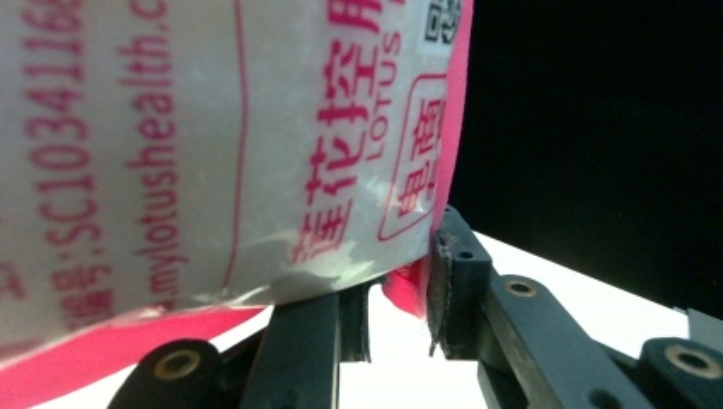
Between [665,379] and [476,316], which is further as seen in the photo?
[476,316]

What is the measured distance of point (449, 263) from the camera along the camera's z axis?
2.98 inches

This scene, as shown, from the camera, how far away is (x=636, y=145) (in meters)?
0.243

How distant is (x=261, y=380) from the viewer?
5.1cm

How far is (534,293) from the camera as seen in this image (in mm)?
70

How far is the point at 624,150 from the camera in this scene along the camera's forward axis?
0.247 m

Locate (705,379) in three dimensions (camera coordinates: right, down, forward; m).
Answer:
(0.047, 0.024, 0.051)

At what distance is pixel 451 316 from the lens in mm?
79

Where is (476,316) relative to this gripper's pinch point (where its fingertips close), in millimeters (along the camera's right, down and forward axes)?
(15, 16, -35)

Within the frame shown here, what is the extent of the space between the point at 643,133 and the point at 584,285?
107mm

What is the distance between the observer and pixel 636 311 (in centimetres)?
23.5

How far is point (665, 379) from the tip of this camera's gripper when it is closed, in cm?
7.2

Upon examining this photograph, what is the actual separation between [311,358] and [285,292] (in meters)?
0.014

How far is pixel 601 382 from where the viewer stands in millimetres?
49

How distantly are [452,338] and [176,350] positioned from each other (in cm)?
5.5

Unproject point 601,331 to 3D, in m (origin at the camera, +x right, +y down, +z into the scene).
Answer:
(0.140, 0.074, 0.215)

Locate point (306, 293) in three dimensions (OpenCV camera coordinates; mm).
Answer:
(-10, 16, 68)

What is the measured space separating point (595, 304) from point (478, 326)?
0.677 feet

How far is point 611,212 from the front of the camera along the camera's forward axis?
10.46 inches

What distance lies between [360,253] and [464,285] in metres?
0.023
